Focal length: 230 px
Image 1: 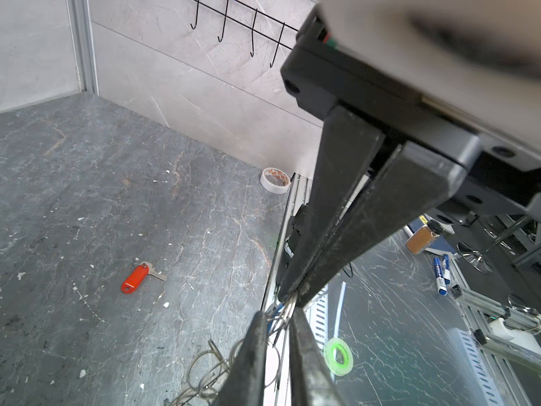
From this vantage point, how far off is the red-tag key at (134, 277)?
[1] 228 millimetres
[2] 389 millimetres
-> 2
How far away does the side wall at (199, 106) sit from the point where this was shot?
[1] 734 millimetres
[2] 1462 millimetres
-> 1
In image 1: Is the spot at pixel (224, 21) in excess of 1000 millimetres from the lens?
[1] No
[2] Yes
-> 1
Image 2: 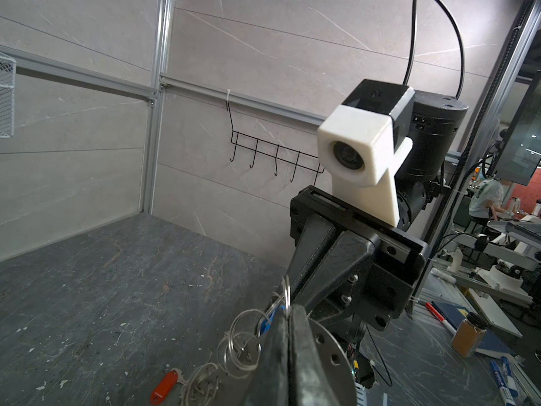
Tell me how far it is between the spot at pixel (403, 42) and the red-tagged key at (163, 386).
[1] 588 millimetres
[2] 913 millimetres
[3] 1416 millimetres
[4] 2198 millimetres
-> 2
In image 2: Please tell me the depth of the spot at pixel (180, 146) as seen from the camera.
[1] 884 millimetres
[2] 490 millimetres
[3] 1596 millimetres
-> 1
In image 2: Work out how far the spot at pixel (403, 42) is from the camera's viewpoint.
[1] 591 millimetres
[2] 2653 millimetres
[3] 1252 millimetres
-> 1
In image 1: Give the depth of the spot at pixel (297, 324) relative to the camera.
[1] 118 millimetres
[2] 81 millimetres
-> 2
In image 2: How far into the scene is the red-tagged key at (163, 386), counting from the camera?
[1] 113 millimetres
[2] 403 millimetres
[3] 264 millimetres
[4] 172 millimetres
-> 2
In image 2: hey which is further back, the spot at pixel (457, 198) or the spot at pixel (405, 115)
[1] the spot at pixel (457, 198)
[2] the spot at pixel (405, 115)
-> 1
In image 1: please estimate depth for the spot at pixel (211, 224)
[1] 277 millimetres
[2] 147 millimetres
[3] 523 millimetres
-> 3
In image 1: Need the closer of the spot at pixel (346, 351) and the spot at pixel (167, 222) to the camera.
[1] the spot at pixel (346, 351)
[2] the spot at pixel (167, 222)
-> 1
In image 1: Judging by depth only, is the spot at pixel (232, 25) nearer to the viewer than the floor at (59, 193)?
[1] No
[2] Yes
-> 1
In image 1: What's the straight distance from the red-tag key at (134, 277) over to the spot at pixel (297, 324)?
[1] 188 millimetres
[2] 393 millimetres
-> 2
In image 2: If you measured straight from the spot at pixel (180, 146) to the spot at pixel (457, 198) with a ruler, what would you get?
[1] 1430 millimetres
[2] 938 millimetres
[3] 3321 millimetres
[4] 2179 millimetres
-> 2
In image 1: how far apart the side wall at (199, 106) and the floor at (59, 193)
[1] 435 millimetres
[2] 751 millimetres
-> 1
